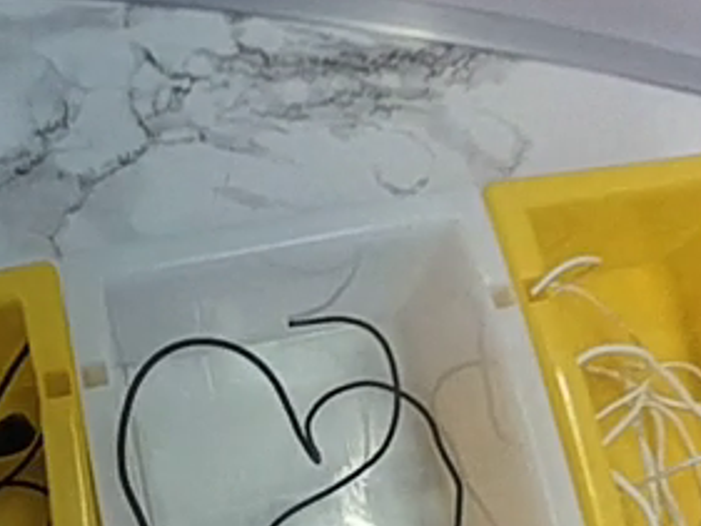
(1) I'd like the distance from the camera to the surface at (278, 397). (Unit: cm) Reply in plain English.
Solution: 28.7 centimeters or so.
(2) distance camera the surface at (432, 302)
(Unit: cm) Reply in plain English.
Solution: Looks like 26.5 centimeters.
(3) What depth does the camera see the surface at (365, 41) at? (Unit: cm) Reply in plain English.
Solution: It's roughly 35.8 centimeters from the lens.
